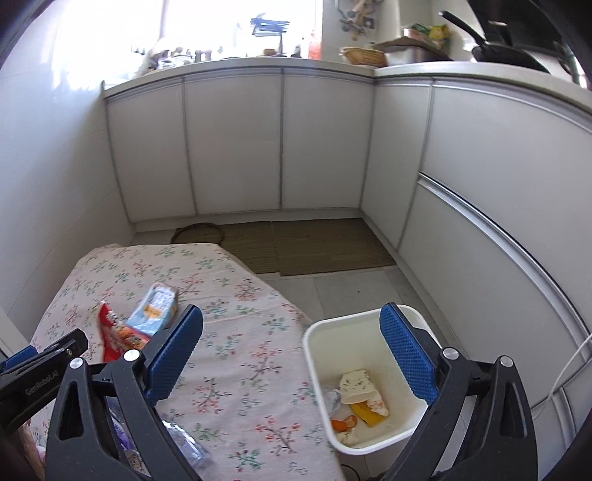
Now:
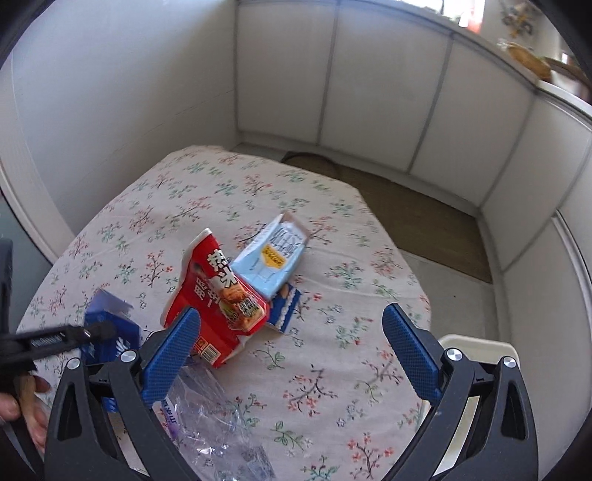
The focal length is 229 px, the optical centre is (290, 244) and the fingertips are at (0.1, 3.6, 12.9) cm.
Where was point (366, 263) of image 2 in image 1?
[230, 296]
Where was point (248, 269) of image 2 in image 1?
[137, 323]
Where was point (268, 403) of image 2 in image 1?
[185, 412]
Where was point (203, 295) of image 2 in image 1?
[116, 347]
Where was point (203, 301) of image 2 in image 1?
[117, 350]
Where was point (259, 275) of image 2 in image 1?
[145, 325]
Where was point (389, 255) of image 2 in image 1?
[248, 284]
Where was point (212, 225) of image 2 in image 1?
[117, 305]
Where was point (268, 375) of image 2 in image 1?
[177, 393]
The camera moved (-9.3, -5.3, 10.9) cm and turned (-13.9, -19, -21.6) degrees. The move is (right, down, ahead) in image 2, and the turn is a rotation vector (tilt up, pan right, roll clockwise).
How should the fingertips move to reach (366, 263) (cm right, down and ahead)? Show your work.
Match in image 1: (230, 296)
Lens distortion: too large to triangulate
Depth by eye: about 31.6 cm
Right of the camera: about 10.8 cm
Down from the camera: about 2.7 cm
Offset = (right, down, depth) - fingertips = (10.8, 2.7, 31.6) - (0.1, 3.6, 12.9) = (10.7, -0.9, 18.7) cm
Is that point where the fingertips would close? no
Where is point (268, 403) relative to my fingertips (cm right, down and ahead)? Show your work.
Match in image 1: (185, 412)
Lens distortion: large, but it has little effect on this depth
Corrected for the turn = (185, 412) rotated by (13.9, 19, 21.6) degrees = (240, 301)
Shift in y = 301 - 403 = -102 px
Pixels from centre = 301 - 244 = 57 px
Depth = (focal length * move down - pixels from centre * move ahead) / shift = (229 * (-5.3) - 57 * 10.9) / (-102) = (-1213.7 - 621.3) / (-102) = -1835 / (-102) = 18.0 cm
Right of the camera: about -2.1 cm
Down from the camera: about 15.4 cm
Offset = (right, down, depth) - fingertips = (-2.1, 15.4, 18.0) - (0.1, 3.6, 12.9) = (-2.2, 11.8, 5.1) cm
Is that point where the fingertips would close? no
